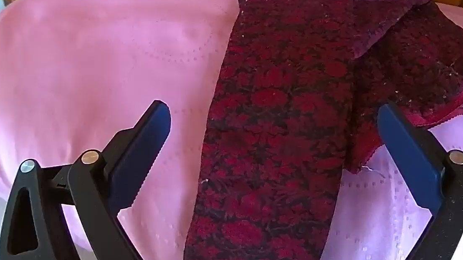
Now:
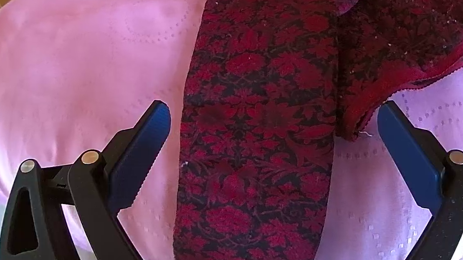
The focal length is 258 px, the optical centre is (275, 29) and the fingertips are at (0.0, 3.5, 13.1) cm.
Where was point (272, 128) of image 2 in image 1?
[290, 157]
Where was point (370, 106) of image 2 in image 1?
[375, 145]
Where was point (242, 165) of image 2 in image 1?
[259, 186]
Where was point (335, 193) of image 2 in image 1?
[338, 216]
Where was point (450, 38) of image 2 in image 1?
[450, 89]
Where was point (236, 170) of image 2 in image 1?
[254, 190]
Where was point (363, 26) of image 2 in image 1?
[373, 71]
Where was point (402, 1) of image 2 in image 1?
[411, 51]
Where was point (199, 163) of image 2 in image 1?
[219, 182]
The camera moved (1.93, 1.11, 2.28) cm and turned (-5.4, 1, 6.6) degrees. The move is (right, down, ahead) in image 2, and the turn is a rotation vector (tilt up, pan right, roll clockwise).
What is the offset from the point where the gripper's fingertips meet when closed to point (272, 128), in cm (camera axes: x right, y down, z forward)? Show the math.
Same point in image 1: (290, 157)
Lens distortion: too large to triangulate
Estimated depth ≈ 16.4 cm
Right of the camera ≈ -0.2 cm
Down from the camera ≈ 6.6 cm
Offset = (right, down, depth) - fingertips = (-0.2, 6.6, 16.4) - (0.0, 3.5, 13.1) = (-0.2, 3.1, 3.3) cm
Is that point where the fingertips would close? no
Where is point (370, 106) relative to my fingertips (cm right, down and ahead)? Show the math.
Same point in image 1: (375, 145)
Lens distortion: too large to triangulate
Estimated depth ≈ 14.7 cm
Right of the camera ≈ 5.9 cm
Down from the camera ≈ 4.7 cm
Offset = (right, down, depth) - fingertips = (5.9, 4.7, 14.7) - (0.0, 3.5, 13.1) = (5.9, 1.2, 1.6) cm
Is that point where the fingertips would close? no
